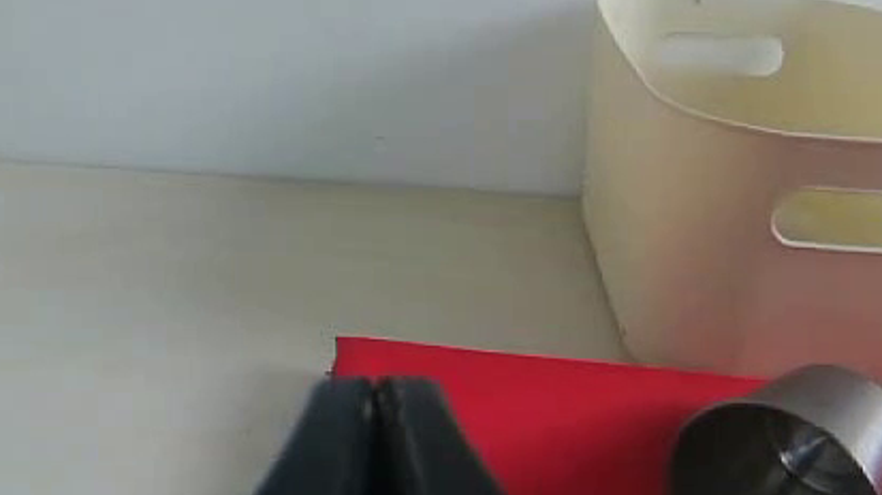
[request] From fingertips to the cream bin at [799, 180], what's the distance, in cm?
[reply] Close to 35 centimetres.
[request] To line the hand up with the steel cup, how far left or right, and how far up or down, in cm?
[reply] Correction is 16 centimetres right and 19 centimetres down.
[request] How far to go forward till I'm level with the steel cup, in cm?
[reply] 25 centimetres forward.
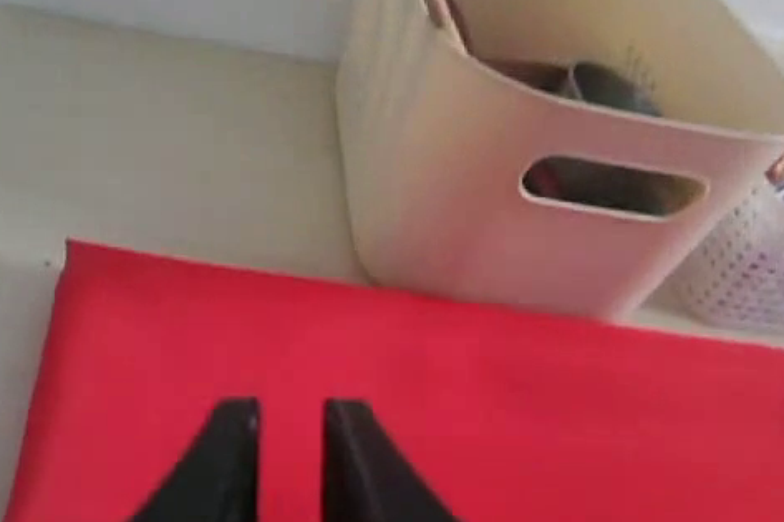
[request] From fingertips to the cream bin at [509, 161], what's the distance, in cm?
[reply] Close to 23 centimetres.
